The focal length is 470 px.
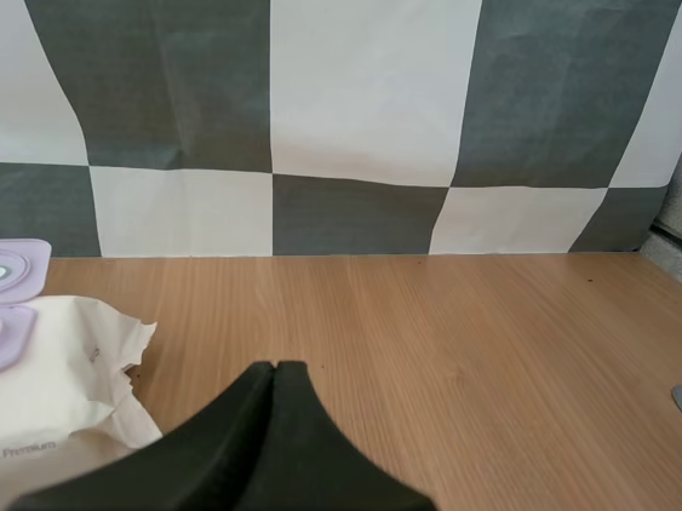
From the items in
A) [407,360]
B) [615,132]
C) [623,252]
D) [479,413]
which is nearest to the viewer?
[479,413]

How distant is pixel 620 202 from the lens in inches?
18.21

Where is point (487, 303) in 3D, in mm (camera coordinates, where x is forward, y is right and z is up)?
(413, 128, -42)

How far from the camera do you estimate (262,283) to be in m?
0.41

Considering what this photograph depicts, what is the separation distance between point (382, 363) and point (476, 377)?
6.7cm

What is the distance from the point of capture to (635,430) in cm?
30.3

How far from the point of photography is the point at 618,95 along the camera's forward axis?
39.5 centimetres

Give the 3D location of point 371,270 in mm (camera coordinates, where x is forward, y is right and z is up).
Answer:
(443, 28, -14)

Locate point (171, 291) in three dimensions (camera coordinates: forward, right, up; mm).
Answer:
(389, -141, -30)

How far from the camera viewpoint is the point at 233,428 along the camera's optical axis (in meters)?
0.08

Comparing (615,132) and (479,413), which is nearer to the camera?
(479,413)

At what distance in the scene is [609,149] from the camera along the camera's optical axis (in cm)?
42.2

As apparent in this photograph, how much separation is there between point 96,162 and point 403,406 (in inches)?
12.31

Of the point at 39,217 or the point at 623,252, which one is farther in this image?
the point at 623,252

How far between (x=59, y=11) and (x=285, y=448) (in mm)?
347

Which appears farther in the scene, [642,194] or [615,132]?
[642,194]

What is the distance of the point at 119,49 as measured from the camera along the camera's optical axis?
12.63 inches

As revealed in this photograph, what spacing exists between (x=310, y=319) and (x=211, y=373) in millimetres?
92

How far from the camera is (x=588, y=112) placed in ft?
1.31

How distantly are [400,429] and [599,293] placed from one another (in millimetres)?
265

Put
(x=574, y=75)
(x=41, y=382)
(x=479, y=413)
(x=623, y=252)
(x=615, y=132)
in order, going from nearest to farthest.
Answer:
(x=41, y=382), (x=479, y=413), (x=574, y=75), (x=615, y=132), (x=623, y=252)

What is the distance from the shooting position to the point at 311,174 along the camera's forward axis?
0.41 meters
